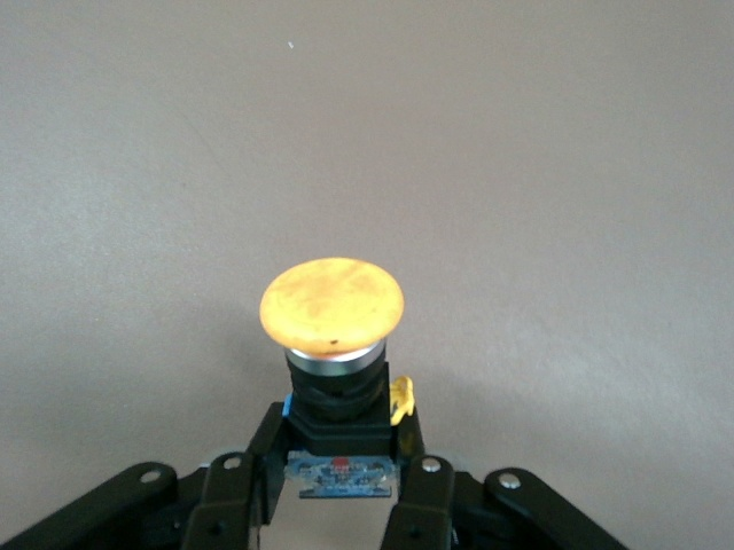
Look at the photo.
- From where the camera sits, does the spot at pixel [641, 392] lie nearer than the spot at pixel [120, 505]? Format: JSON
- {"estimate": false}
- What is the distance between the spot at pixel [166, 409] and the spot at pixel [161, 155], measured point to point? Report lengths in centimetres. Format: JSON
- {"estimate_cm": 13.9}
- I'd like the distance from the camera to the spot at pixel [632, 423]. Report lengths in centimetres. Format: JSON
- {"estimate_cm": 23.2}
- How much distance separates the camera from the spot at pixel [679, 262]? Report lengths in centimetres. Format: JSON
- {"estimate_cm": 25.2}
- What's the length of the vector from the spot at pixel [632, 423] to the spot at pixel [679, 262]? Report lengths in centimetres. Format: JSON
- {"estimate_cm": 9.6}
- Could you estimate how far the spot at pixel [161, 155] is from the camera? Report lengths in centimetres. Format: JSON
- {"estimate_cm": 24.8}
